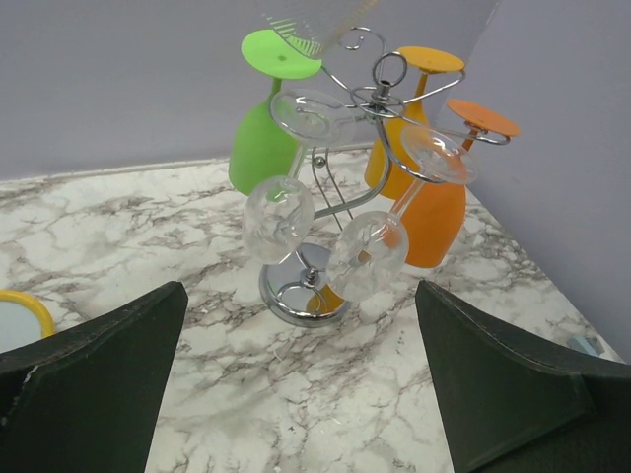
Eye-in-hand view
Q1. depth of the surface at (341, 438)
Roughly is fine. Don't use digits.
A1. Forty-eight centimetres

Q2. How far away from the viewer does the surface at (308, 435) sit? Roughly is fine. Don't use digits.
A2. Forty-seven centimetres

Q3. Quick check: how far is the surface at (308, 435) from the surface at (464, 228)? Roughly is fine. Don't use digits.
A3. Fifty-three centimetres

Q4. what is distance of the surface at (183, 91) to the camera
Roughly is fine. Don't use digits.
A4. Sixty-three centimetres

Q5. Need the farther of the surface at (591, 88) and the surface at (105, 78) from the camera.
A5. The surface at (591, 88)

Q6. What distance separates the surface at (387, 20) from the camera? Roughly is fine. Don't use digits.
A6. Seventy centimetres

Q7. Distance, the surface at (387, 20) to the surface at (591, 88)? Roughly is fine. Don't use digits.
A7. Thirty-eight centimetres

